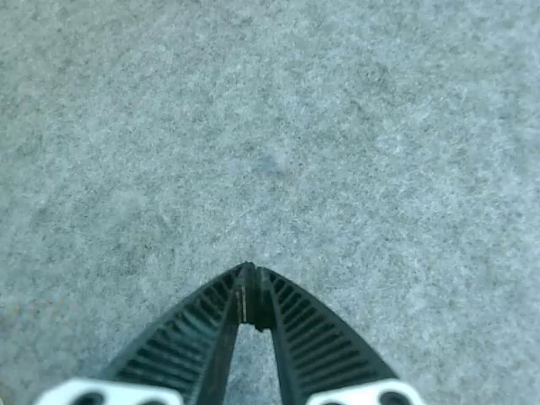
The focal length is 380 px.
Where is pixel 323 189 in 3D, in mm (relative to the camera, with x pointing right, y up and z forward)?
(20, 6, 175)

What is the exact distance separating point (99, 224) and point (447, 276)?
6.33 inches

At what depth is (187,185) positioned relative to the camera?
18.7 cm

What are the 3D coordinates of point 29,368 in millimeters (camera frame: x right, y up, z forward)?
(-110, -73, 166)

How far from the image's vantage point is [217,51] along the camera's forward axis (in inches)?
8.62

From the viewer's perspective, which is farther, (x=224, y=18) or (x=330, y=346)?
(x=224, y=18)

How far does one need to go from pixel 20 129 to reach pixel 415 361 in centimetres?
23.9

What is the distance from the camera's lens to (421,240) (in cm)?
15.9

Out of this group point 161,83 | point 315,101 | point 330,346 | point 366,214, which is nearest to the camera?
point 330,346

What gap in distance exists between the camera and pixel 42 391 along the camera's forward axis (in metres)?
0.16

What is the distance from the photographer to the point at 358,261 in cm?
16.0

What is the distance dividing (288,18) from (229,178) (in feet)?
0.34

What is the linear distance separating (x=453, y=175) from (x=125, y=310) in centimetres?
15.6

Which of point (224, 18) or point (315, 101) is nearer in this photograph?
point (315, 101)

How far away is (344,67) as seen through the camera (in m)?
0.20

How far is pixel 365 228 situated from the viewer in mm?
165

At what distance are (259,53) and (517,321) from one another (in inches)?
6.94

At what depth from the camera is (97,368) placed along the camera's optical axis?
16.2 cm

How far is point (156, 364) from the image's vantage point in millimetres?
82

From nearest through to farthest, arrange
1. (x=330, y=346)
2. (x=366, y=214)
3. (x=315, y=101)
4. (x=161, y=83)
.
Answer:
(x=330, y=346), (x=366, y=214), (x=315, y=101), (x=161, y=83)

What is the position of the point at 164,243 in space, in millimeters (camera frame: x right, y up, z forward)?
(-54, -19, 178)

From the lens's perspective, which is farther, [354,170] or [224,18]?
[224,18]

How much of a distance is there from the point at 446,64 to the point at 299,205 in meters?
0.10
